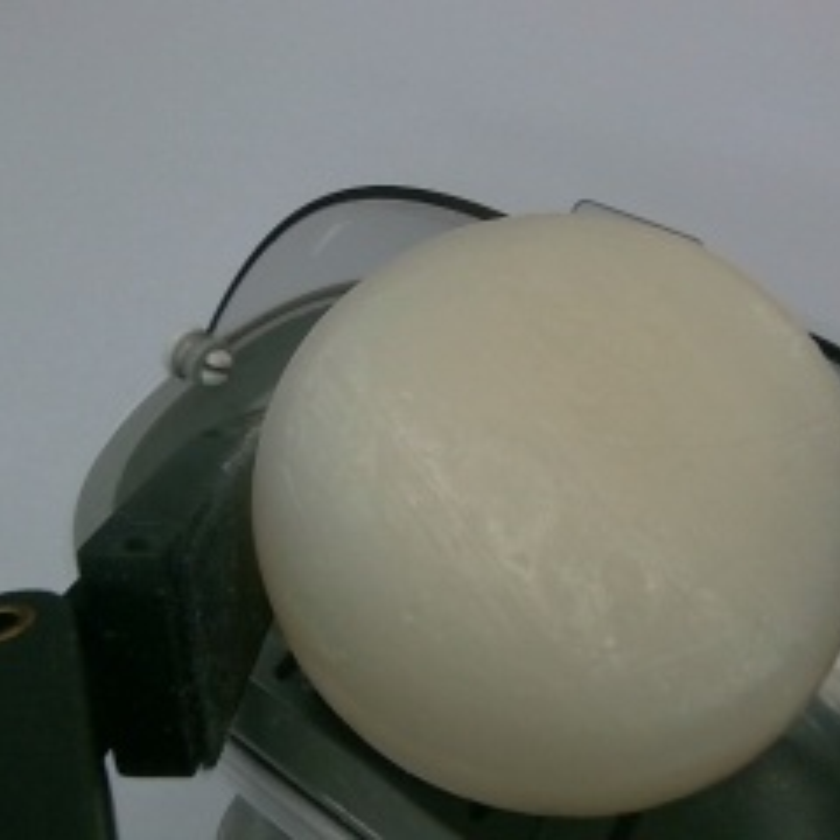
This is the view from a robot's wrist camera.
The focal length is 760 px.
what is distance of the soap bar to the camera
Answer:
70 mm
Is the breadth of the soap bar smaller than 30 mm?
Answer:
No
